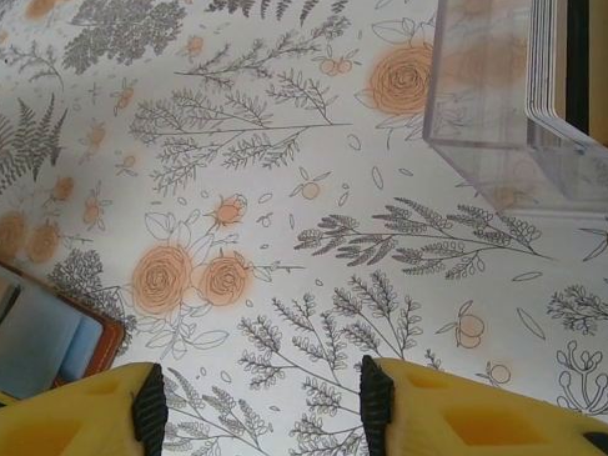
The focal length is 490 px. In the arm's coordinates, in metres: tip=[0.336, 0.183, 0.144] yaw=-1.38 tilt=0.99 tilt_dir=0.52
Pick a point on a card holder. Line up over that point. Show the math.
Card holder: pixel (29, 336)
Going straight down, the gripper lands at: (401, 414)
Offset right in the image ≈ -0.207 m
Offset up in the image ≈ 0.048 m
Image right, in the arm's axes = (cos(yaw), sin(yaw)) = (cos(-1.38), sin(-1.38)) = (0.190, -0.982)
Image up, in the arm's axes = (-sin(yaw), cos(yaw)) = (0.982, 0.190)
Move = offset right · image right + offset up · image up = -0.207 · (0.190, -0.982) + 0.048 · (0.982, 0.190) = (0.008, 0.212) m
Target = tip + move = (0.336, 0.183) + (0.008, 0.212) = (0.344, 0.395) m
Length of the move = √(0.008² + 0.212²) = 0.212 m
Lined up already (within 0.02 m)? 0.212 ≥ 0.02, so no
